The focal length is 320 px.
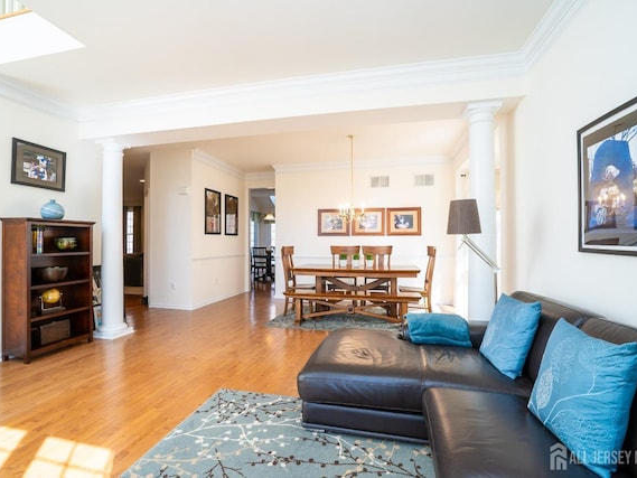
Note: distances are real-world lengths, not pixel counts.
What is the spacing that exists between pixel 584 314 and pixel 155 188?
5.98 m

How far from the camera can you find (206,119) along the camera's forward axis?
3.45 m

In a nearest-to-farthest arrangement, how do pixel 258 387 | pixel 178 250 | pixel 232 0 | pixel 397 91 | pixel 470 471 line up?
pixel 470 471 → pixel 232 0 → pixel 258 387 → pixel 397 91 → pixel 178 250

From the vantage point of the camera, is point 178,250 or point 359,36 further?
point 178,250

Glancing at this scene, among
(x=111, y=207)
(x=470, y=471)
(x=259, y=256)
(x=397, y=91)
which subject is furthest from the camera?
(x=259, y=256)

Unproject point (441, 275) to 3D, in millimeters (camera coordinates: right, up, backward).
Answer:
(2253, -676, -6016)

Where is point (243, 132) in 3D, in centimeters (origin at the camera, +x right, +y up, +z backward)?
(-86, 121, -368)

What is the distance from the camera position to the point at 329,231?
6520 mm

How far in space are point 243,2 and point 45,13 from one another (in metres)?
1.44

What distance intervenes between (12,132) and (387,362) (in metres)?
4.10

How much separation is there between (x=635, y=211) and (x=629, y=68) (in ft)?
2.28

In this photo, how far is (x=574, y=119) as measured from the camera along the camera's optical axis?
206cm

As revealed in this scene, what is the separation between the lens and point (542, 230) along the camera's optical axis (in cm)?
252

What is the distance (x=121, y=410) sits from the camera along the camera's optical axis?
2.19 metres

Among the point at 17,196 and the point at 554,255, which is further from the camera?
the point at 17,196

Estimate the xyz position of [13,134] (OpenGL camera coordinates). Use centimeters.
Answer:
(-306, 105, -318)

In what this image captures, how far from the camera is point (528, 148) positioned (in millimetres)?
2741

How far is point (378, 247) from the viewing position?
16.7 feet

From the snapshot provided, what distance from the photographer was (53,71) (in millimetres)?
2951

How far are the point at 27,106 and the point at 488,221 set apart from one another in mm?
4736

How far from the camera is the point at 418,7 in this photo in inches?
87.9

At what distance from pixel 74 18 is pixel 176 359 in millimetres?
2930

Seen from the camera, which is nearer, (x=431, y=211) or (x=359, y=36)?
(x=359, y=36)
